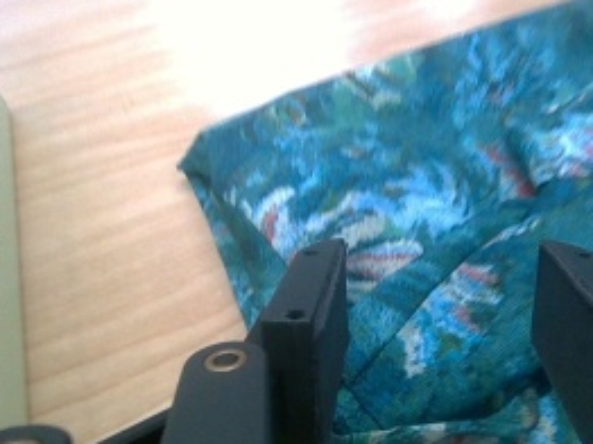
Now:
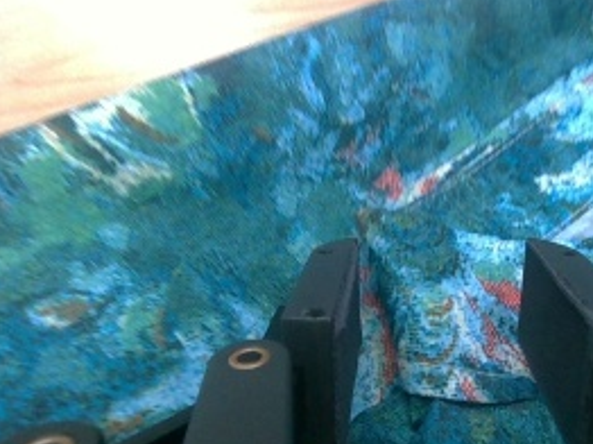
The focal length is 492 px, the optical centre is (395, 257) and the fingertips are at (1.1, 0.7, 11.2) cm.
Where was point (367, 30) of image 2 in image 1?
[505, 29]
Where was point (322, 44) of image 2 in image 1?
[480, 36]
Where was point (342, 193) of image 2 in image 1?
[490, 119]
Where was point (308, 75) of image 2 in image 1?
[473, 52]
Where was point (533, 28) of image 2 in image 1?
out of view
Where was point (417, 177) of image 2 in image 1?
[533, 113]
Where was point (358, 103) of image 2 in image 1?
[500, 69]
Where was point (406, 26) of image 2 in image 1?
[529, 26]
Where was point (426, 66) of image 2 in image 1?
[541, 50]
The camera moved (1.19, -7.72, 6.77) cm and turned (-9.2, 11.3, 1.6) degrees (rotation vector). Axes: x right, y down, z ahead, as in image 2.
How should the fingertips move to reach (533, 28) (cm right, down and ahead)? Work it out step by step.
Same point in image 1: out of view, so can't triangulate
Depth by eye ≈ 13.9 cm
Right of the camera = (x - centre x) * depth / focal length = (533 - 395) * 13.9 / 492 = 3.9 cm
Down from the camera = (y - centre y) * depth / focal length = (28 - 257) * 13.9 / 492 = -6.5 cm
From the fingertips = (right, down, depth) - fingertips = (3.9, -6.5, 13.9) - (1.1, 0.7, 11.2) = (2.8, -7.2, 2.7) cm
If I closed now, would that point be between the fingertips? no
